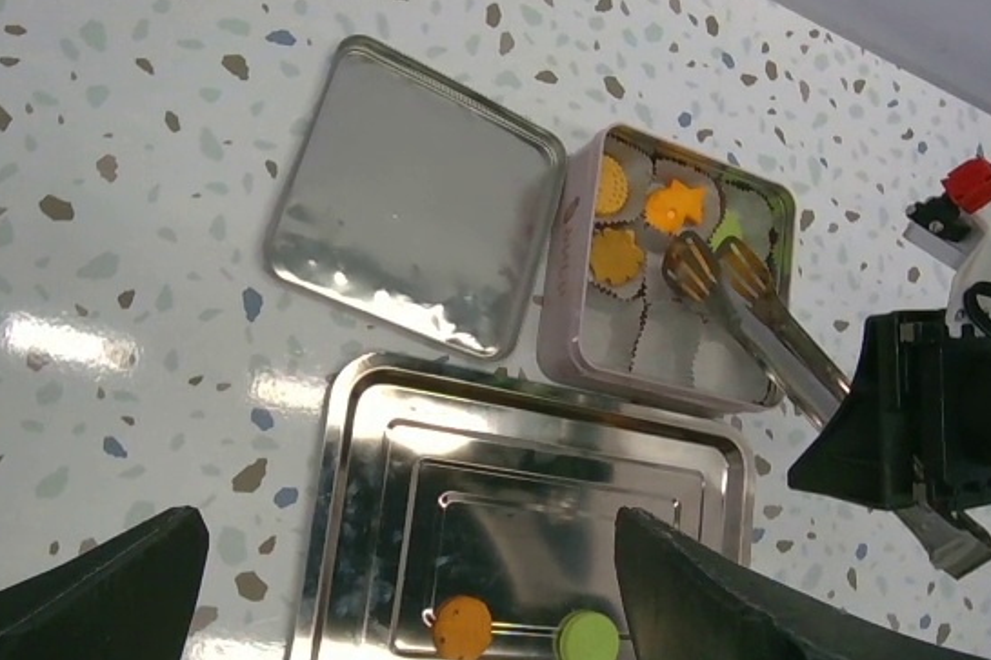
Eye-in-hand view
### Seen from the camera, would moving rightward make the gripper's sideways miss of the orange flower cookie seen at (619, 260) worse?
no

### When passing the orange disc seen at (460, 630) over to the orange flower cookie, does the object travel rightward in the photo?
yes

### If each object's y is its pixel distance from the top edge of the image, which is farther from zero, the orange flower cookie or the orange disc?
the orange disc

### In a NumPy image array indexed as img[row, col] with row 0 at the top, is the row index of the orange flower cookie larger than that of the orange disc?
no

